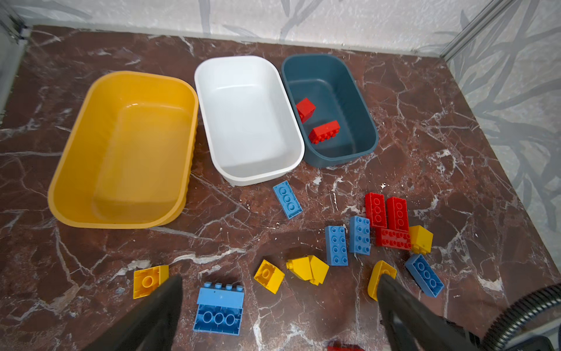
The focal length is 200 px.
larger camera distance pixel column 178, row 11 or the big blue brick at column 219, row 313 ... pixel column 178, row 11
